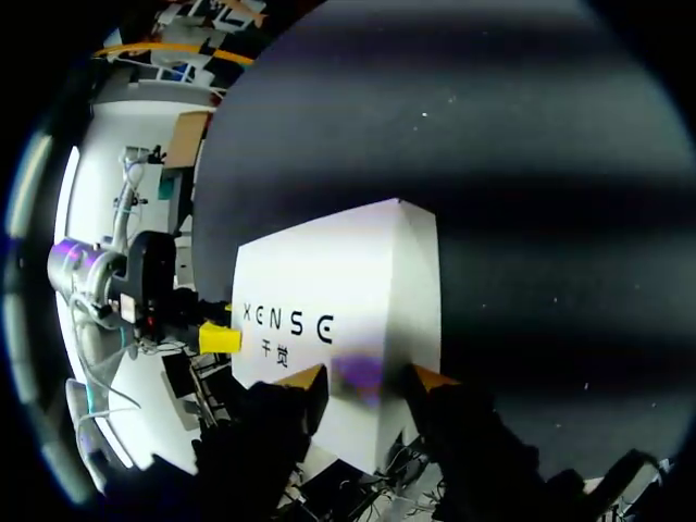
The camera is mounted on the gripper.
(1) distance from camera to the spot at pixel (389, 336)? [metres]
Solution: Approximately 0.097 m
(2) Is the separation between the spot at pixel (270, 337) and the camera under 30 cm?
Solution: Yep
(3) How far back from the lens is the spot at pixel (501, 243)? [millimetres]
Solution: Approximately 110 mm
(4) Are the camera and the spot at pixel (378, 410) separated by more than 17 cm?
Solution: Nope
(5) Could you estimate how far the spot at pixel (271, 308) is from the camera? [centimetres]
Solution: Approximately 15.5 cm
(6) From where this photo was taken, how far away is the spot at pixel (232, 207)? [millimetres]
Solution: Approximately 327 mm
